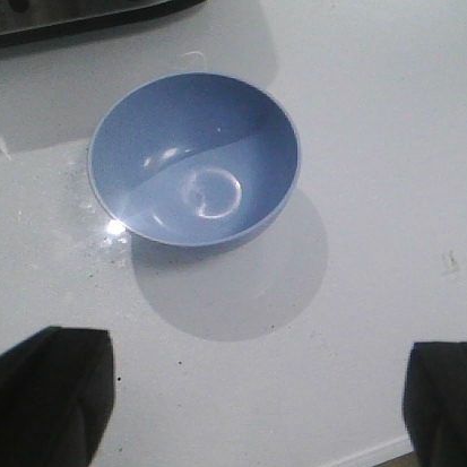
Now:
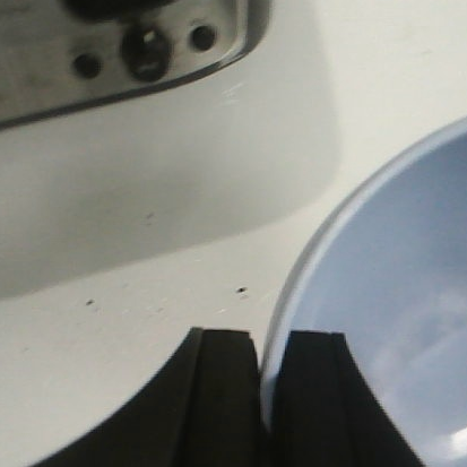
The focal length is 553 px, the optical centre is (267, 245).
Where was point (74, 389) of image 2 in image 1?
[66, 209]
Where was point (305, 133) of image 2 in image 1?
[251, 53]
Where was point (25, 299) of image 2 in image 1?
[36, 151]
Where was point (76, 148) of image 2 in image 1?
[84, 62]
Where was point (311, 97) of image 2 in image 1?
[255, 33]
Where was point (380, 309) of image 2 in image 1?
out of view
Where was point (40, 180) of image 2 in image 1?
[56, 80]
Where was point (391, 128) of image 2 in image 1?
[314, 50]
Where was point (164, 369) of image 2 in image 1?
on the gripper
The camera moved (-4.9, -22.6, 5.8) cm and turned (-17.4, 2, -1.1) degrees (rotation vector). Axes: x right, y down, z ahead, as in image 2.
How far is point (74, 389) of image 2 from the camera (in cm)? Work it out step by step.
Same point in image 1: (66, 209)
Lens distortion: small
Without the rotation = (66, 209) rotated by (17.4, -2, 1.1) degrees = (31, 25)
Shift in y = 25 - 389 = -364 px
Pixels from centre = 25 - 245 = -220 px
Depth = (focal length × move down - pixels from centre × move ahead) / shift = (553 × (-22.6) - (-220) × 5.8) / (-364) = (-12497.8 - (-1276)) / (-364) = -11221.8 / (-364) = 30.8 cm
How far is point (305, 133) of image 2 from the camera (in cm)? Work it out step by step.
Same point in image 1: (251, 53)
Lens distortion: small
Without the rotation = (251, 53) rotated by (17.4, -2, 1.1) degrees = (233, -166)
Shift in y = -166 - 133 = -299 px
Pixels from centre = -166 - 245 = -411 px
Depth = (focal length × move down - pixels from centre × move ahead) / shift = (553 × (-22.6) - (-411) × 5.8) / (-299) = (-12497.8 - (-2383.8)) / (-299) = -10114 / (-299) = 33.8 cm
